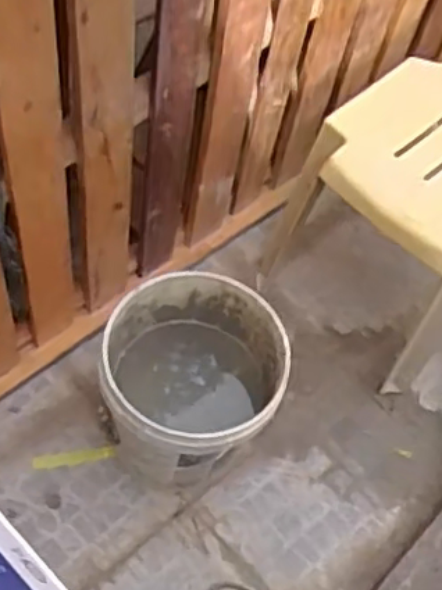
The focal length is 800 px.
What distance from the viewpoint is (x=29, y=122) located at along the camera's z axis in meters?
1.126

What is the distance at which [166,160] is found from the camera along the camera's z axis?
59.63 inches

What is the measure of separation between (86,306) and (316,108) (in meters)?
0.620

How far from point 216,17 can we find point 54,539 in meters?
0.922

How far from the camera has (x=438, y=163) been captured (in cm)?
144.7

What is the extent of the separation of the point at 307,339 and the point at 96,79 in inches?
31.63

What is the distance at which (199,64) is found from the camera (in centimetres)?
135.8

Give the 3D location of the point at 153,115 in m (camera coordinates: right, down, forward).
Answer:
(-0.110, -0.279, 1.344)

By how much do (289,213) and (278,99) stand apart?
33.9 centimetres

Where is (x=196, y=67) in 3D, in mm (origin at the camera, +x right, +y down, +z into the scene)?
(-42, -354, 1355)

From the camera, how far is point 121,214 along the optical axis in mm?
1442

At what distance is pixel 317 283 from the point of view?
1877 mm

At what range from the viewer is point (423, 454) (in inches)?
62.78

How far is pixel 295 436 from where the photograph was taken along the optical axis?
1627 mm

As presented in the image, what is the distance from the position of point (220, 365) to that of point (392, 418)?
423 millimetres

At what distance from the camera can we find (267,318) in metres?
1.366

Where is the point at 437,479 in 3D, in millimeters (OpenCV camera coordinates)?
(425, 364, 1556)

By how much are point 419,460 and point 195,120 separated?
78.0 cm

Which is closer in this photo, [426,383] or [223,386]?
[223,386]

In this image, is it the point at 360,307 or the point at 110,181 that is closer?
the point at 110,181

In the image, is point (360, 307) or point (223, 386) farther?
point (360, 307)
